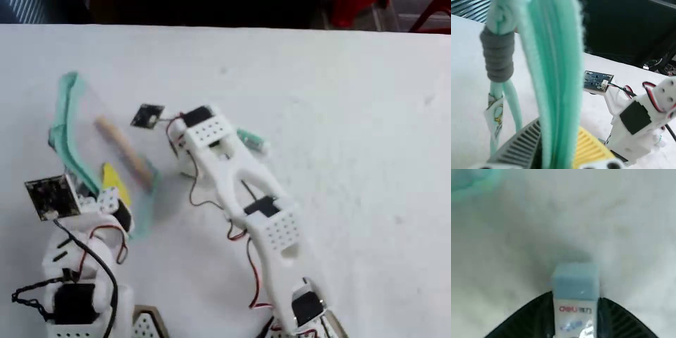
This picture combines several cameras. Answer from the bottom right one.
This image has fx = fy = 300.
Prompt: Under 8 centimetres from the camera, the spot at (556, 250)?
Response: No

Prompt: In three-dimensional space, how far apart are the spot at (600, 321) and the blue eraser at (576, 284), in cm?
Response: About 2 centimetres, straight-line.

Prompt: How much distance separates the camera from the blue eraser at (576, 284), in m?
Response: It's roughly 0.12 metres from the lens.

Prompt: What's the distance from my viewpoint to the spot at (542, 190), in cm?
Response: It's about 13 centimetres away.

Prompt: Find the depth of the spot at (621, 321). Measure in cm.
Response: That's 11 centimetres.

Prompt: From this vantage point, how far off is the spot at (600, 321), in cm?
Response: 12 centimetres from the camera.

